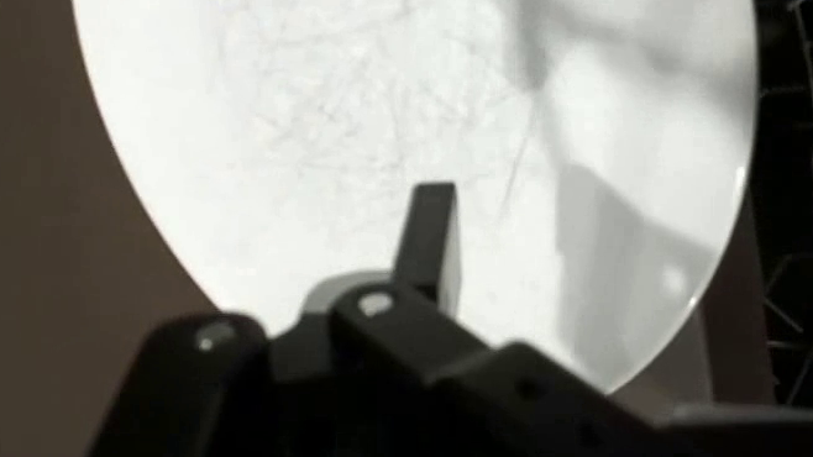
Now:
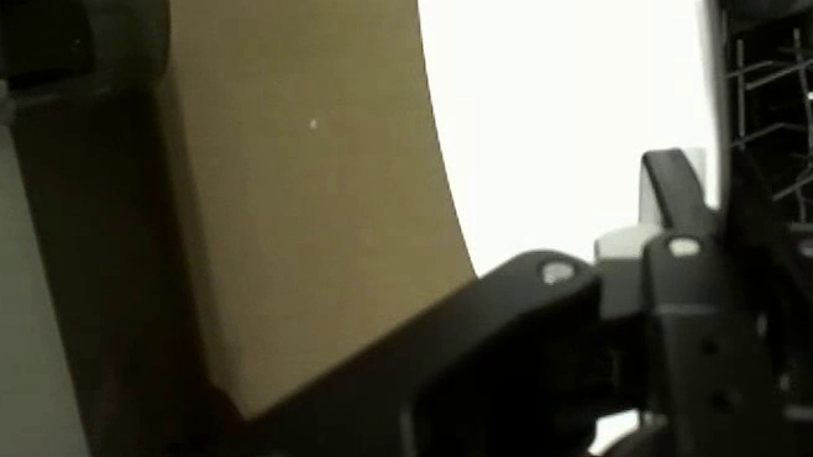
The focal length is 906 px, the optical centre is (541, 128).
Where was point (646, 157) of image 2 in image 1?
moved
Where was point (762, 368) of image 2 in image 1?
on the gripper
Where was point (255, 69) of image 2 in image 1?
out of view
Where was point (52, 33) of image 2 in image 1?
out of view
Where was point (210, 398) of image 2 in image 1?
out of view
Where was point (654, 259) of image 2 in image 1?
on the gripper
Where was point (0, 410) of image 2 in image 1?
out of view
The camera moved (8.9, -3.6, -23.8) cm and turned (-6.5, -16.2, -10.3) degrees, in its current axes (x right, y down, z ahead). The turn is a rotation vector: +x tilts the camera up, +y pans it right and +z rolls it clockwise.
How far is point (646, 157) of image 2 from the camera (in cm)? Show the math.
Match in image 1: it moved, so can't triangulate
Estimated depth: about 16.4 cm
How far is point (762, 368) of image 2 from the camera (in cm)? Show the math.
Match in image 1: it moves with the camera, so can't triangulate
Estimated depth: about 9.6 cm
